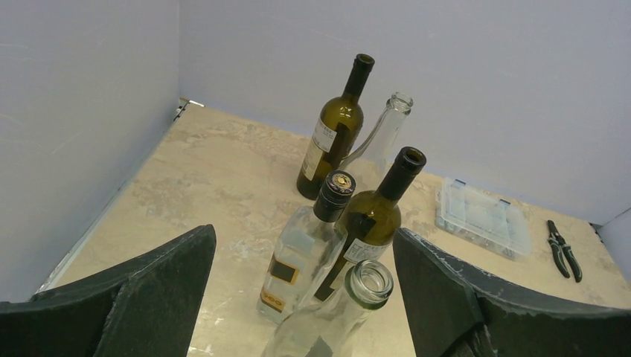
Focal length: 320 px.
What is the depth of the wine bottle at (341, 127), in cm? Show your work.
Physical size ≈ 7.0 cm
Edges: (319, 118), (357, 135)
Apparent size = sqrt((357 - 319)^2 + (135 - 118)^2) = 42 px
Distance from the camera = focal length * physical size / apparent size = 320 * 7.0 / 42 = 53.3 cm
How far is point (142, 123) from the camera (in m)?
0.615
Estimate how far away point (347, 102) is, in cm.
51.6
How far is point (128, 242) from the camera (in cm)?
48.4
